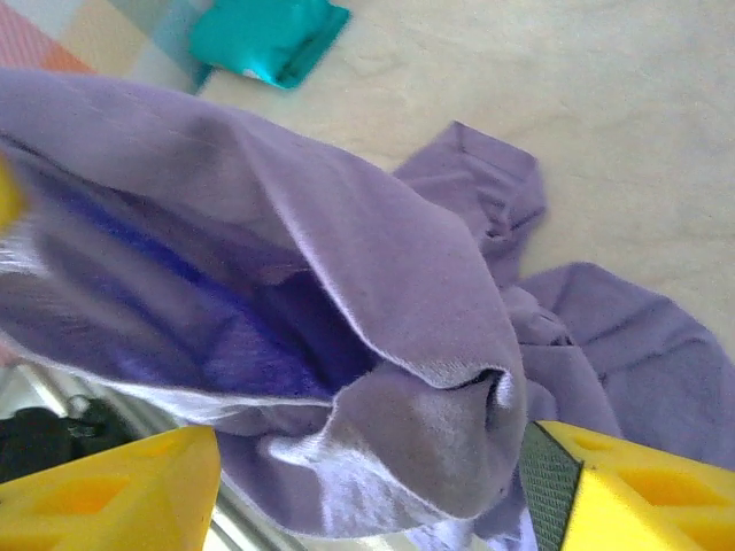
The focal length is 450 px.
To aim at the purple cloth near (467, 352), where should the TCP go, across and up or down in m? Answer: right 0.019 / up 0.020
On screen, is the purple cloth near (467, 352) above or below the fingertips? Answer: above
